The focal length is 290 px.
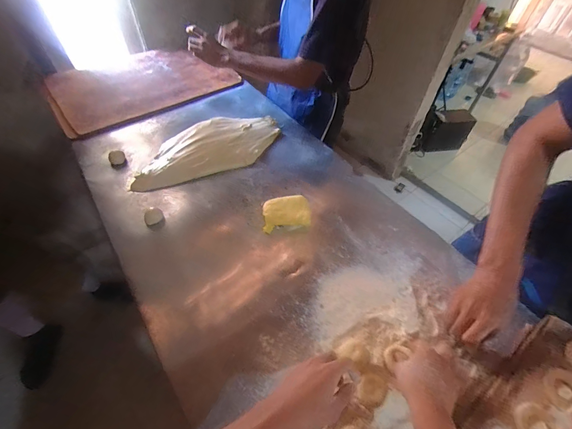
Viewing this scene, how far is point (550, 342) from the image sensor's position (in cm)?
49.8

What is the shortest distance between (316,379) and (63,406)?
1.53 meters

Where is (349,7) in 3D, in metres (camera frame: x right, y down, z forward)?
(0.153, -0.500, 0.702)

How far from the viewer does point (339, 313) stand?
1.857ft

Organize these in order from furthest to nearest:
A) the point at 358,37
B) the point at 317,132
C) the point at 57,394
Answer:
the point at 57,394
the point at 317,132
the point at 358,37

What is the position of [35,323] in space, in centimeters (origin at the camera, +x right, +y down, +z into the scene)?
(-99.9, 43.5, 115.7)

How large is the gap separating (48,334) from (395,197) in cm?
199.4

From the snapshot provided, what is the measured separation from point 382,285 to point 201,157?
1.787 feet

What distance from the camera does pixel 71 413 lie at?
4.321 ft

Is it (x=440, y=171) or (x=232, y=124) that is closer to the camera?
(x=232, y=124)

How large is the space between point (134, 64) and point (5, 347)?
1.19 meters

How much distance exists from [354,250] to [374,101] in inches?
59.15

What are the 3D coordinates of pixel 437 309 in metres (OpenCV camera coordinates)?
(0.304, 0.190, 0.583)

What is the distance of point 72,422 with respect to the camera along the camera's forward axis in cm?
131.8

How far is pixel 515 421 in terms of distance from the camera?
415 mm

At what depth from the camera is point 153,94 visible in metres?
0.92

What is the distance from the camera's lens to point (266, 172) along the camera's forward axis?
2.607 ft

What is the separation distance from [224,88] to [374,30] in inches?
41.89

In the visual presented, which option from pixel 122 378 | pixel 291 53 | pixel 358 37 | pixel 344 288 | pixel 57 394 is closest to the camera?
pixel 344 288

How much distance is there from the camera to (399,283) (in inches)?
24.39

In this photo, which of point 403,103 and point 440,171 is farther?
point 440,171

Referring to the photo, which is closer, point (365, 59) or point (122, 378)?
point (365, 59)

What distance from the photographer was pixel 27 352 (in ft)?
3.91
